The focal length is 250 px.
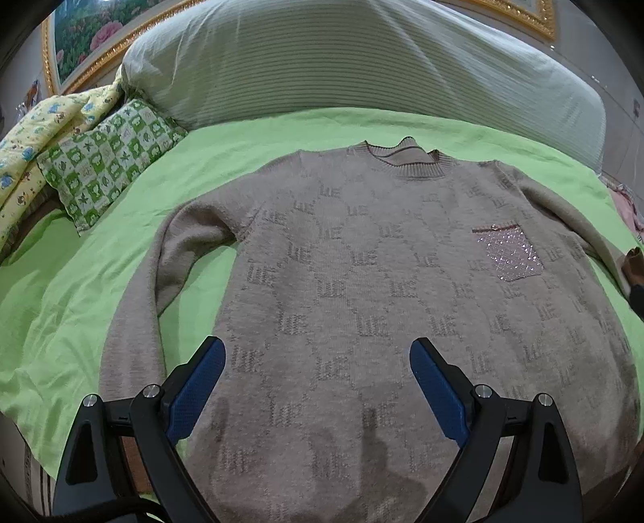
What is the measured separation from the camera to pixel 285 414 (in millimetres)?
158

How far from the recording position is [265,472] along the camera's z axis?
0.13m

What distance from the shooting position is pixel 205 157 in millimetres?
412

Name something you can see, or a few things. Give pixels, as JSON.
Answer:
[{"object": "green bed sheet", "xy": [81, 282]}]

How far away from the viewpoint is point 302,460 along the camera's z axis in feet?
0.44

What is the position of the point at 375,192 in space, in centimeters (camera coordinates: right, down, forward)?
(8.0, -10.6, 32.9)

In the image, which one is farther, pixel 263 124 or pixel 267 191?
pixel 263 124

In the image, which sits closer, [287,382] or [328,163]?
[287,382]

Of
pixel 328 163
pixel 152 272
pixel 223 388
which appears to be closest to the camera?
pixel 223 388

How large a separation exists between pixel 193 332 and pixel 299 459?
6.07 inches

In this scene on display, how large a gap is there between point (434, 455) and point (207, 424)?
0.542ft

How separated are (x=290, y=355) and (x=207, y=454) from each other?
0.10m

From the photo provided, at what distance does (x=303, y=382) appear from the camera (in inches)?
6.89

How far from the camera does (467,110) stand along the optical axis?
1.227 feet

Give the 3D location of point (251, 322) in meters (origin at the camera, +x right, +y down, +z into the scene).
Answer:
(-0.055, 0.044, 0.195)

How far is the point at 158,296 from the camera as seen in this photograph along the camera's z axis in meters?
0.23

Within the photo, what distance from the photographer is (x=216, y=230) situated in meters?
0.29
